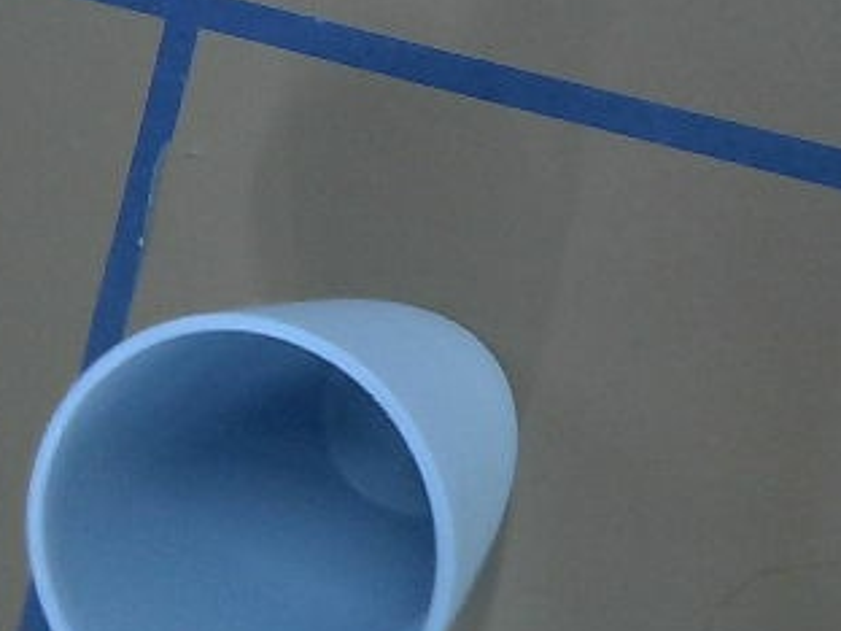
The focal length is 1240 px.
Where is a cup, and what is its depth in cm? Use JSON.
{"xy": [332, 408], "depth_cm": 32.3}
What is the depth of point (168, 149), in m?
0.33
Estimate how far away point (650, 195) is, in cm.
31.3
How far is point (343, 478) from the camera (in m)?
0.32
